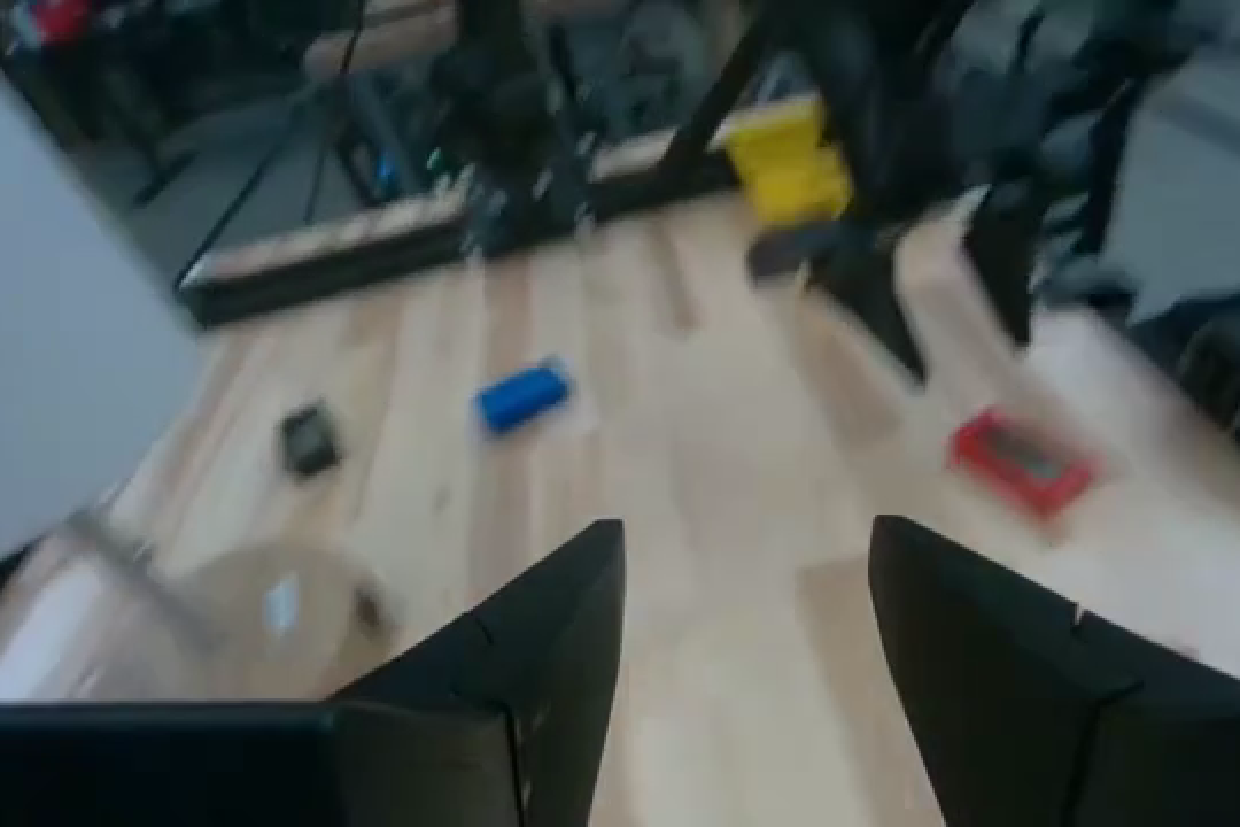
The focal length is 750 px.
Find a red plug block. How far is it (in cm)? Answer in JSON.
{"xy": [1029, 467], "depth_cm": 37.6}
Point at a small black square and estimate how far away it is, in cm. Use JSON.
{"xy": [308, 428], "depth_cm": 52.8}
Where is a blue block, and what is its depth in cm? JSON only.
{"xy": [533, 391], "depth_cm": 50.3}
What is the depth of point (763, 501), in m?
0.411
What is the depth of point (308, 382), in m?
0.608
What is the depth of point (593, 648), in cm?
8.2
